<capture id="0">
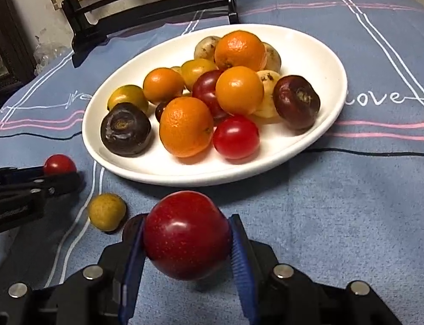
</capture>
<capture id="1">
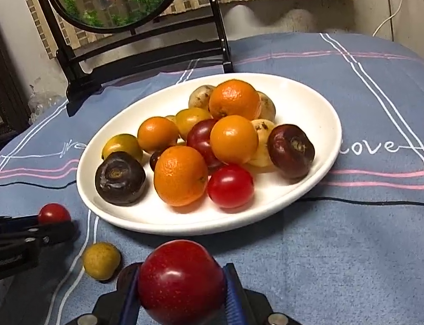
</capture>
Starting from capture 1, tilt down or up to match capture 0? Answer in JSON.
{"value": "down"}
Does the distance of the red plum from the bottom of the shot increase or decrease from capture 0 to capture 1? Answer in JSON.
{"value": "decrease"}
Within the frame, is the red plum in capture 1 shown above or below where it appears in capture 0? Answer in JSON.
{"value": "below"}
